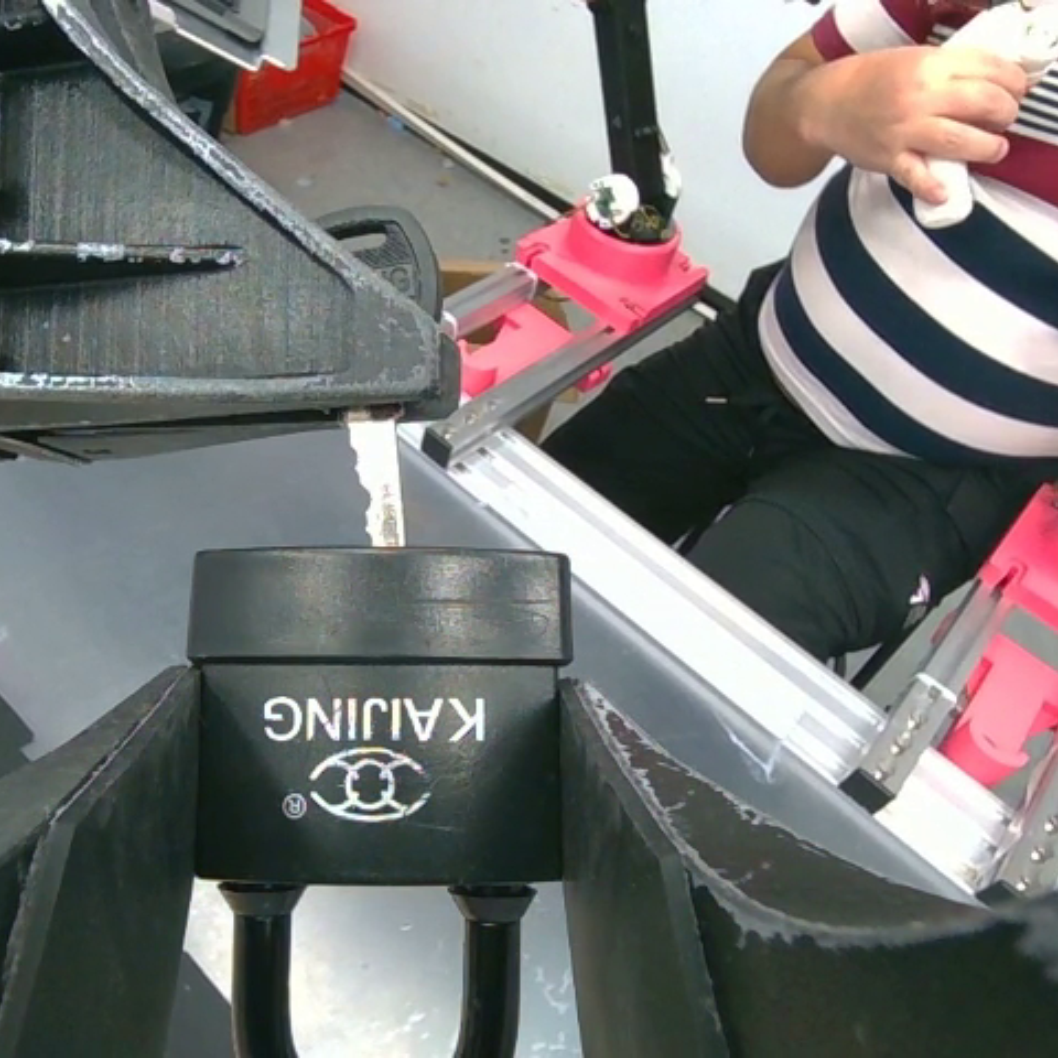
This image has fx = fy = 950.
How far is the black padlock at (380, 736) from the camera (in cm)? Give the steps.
Physical span ≈ 4.6 cm
Endpoints: (380, 549), (380, 882)
Span in pixels = 882 - 549 = 333 px
Distance from the camera = focal length × physical span / span in pixels = 950 × 4.6 / 333 = 13.1 cm
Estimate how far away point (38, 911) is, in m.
0.08
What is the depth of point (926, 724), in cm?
69.1
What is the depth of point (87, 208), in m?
0.15
